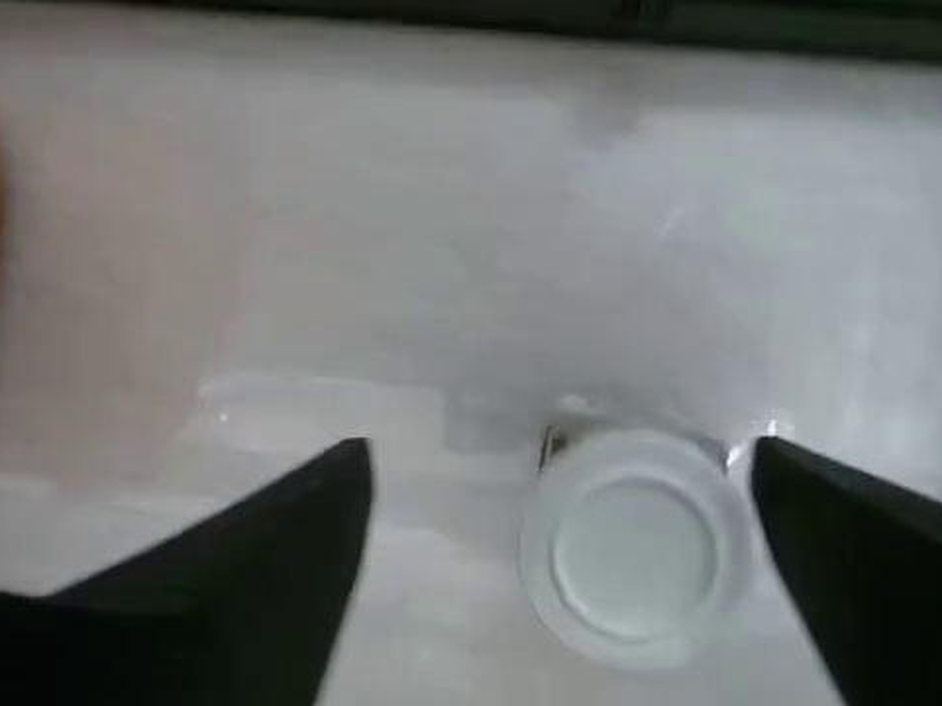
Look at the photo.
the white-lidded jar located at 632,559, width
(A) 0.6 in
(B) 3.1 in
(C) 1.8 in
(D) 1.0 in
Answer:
C
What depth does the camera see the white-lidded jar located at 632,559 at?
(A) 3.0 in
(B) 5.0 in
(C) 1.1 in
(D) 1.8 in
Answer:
B
